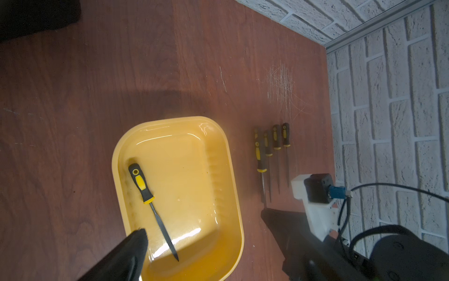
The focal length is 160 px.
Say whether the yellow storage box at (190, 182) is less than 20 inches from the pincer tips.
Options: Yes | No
Yes
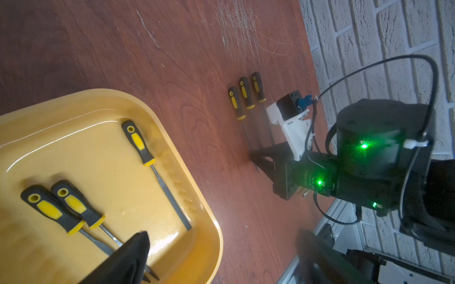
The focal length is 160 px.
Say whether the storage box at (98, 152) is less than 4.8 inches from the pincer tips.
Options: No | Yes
No
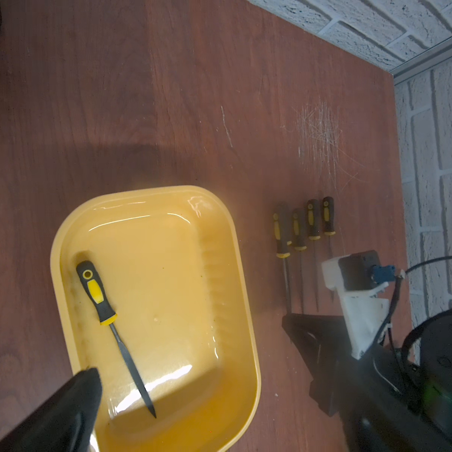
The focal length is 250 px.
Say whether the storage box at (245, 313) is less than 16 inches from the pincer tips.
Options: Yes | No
Yes
